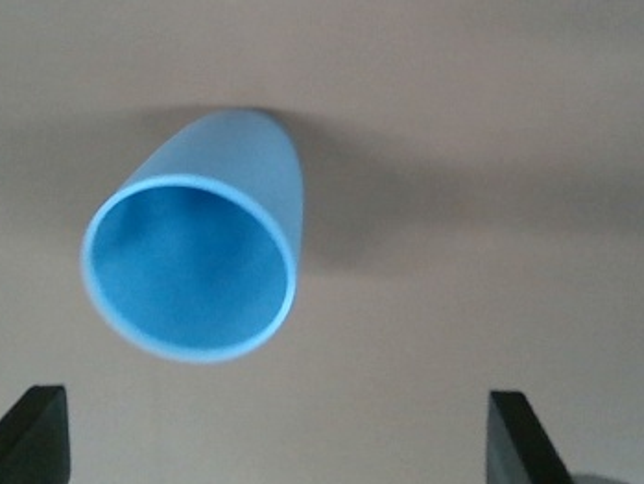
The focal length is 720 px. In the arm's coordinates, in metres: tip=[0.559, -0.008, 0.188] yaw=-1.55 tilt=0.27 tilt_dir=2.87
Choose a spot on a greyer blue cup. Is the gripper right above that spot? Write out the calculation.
Greyer blue cup: at (189, 254)
Spot straight below the gripper: (336, 123)
Offset right in the picture ≈ -0.064 m
Offset up in the picture ≈ -0.047 m
Picture right, in the arm's axes = (cos(yaw), sin(yaw)) = (cos(-1.55), sin(-1.55)) = (0.021, -1.000)
Picture up, in the arm's axes = (-sin(yaw), cos(yaw)) = (1.000, 0.021)
Move = offset right × picture right + offset up × picture up = -0.064 × (0.021, -1.000) + (-0.047) × (1.000, 0.021) = (-0.048, 0.063) m
Goal = tip + move = (0.559, -0.008) + (-0.048, 0.063) = (0.511, 0.055) m
Length of the move = √((-0.048)² + 0.063²) = 0.079 m
Lined up (within 0.02 m)? 0.079 ≥ 0.02, so no
